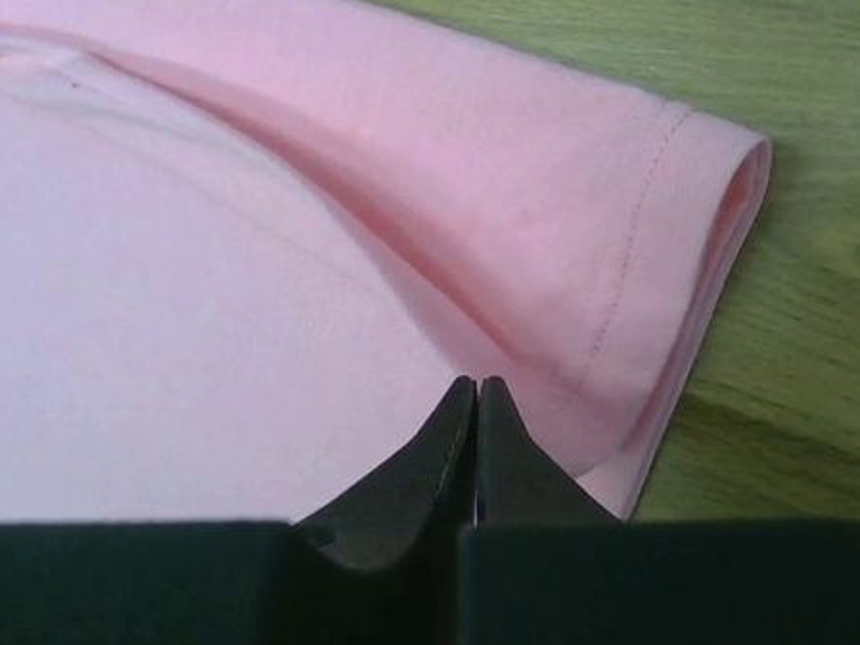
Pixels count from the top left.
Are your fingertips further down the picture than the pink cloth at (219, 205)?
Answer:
yes
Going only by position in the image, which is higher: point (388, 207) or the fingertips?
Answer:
point (388, 207)
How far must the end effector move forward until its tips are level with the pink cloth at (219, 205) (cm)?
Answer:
9.1
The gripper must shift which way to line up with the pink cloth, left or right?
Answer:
left
